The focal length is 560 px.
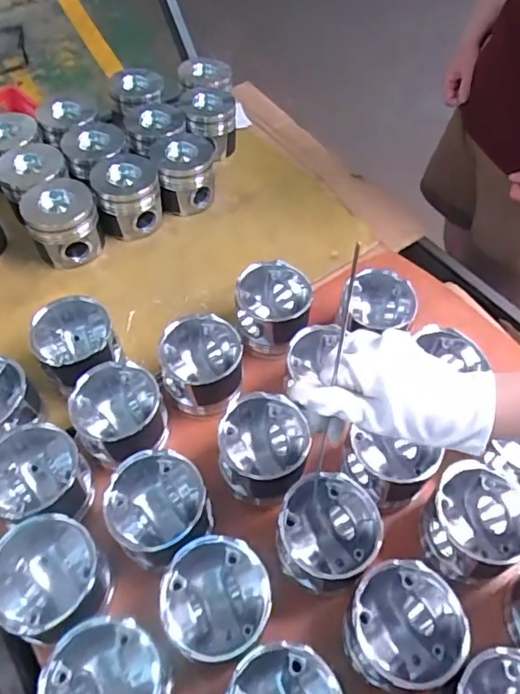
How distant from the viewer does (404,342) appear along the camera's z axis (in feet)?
1.446

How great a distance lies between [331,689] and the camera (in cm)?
45.7

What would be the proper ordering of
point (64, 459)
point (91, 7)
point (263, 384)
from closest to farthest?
point (64, 459) → point (263, 384) → point (91, 7)

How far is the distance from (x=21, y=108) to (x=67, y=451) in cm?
160.4

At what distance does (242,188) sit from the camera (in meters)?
0.896

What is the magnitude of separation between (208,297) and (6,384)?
275 mm

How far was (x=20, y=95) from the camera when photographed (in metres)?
1.757

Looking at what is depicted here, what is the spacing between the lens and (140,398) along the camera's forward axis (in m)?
0.605

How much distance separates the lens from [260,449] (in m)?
0.624

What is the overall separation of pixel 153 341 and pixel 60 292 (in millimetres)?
160

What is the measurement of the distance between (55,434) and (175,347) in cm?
16.7

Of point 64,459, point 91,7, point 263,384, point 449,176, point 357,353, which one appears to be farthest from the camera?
point 91,7

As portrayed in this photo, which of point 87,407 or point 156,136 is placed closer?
point 87,407

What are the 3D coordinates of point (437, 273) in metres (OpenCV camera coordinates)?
(0.261, -0.108, 0.811)

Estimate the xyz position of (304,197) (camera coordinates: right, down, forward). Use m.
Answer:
(0.072, -0.243, 0.892)

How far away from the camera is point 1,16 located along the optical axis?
201.4cm

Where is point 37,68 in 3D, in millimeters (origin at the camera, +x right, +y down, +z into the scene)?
(-811, -1016, 1990)

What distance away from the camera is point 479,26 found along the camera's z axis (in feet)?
2.729

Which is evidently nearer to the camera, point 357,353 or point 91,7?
point 357,353

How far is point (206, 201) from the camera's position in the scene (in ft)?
2.796

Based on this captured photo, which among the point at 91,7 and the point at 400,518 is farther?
the point at 91,7

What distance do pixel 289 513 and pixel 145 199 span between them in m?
0.483

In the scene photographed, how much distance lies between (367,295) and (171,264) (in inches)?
11.21
